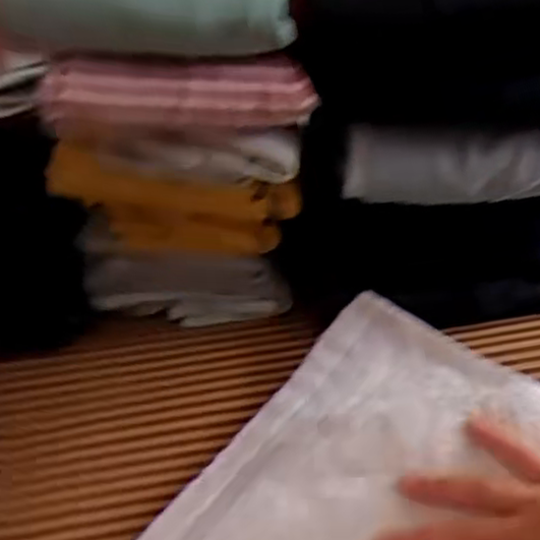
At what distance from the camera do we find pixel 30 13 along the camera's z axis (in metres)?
0.420

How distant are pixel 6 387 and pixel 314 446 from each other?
228mm

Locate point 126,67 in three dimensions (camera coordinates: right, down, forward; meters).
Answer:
(-0.081, -0.114, 0.429)

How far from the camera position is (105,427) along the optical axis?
1.704ft

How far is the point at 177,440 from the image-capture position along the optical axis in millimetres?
504

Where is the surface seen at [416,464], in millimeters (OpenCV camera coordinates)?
(85, 113, 448)

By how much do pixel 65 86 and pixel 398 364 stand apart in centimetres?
26.9

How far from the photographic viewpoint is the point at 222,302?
0.561 metres

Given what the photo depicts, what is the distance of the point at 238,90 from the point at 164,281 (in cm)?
17.3

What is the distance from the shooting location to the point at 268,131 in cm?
45.6

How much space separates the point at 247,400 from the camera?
0.522m

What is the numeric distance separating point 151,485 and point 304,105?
9.86 inches

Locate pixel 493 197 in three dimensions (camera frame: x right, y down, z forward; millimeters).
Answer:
(142, -46, 484)

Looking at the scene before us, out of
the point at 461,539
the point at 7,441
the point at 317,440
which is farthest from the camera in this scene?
the point at 7,441

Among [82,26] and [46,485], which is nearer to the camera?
[82,26]

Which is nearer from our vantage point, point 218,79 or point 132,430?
point 218,79

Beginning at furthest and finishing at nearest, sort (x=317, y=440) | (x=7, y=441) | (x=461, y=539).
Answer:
(x=7, y=441)
(x=317, y=440)
(x=461, y=539)

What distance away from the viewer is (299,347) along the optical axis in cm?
54.5

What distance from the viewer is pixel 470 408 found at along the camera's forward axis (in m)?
0.466

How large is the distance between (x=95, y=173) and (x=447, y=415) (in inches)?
10.57

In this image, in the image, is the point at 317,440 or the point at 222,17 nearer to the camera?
the point at 222,17

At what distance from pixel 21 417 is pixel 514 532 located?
1.063 feet

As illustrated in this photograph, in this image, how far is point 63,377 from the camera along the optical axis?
549mm
